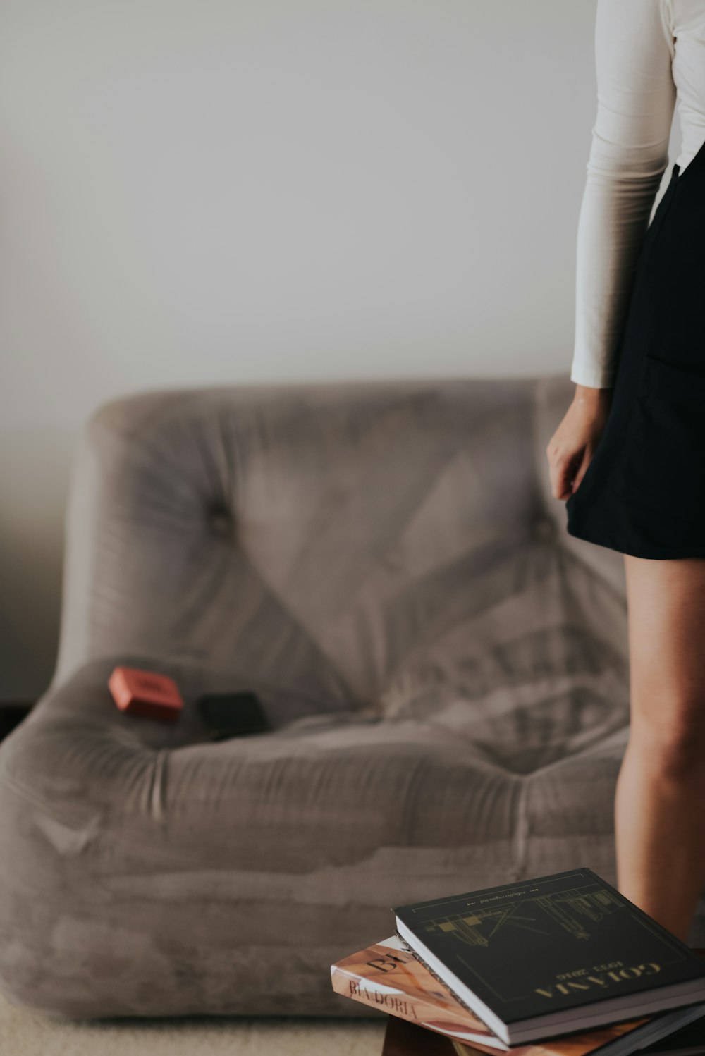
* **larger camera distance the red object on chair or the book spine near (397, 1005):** the red object on chair
